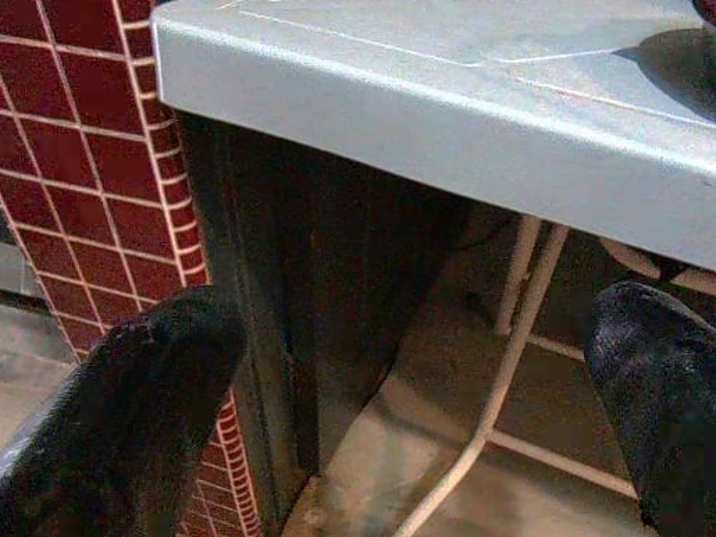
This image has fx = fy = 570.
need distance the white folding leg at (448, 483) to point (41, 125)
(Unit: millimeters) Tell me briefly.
Estimated: 655 mm.
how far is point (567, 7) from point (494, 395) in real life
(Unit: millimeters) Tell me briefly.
Estimated: 533 mm.
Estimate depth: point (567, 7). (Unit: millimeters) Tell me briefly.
346 mm from the camera.
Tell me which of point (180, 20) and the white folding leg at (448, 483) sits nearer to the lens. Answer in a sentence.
Point (180, 20) sits closer.
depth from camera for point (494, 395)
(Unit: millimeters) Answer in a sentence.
It's roughly 759 mm from the lens.
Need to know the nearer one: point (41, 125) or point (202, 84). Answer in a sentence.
Point (202, 84) is the nearer one.
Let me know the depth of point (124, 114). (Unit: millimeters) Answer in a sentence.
It's 334 mm away.
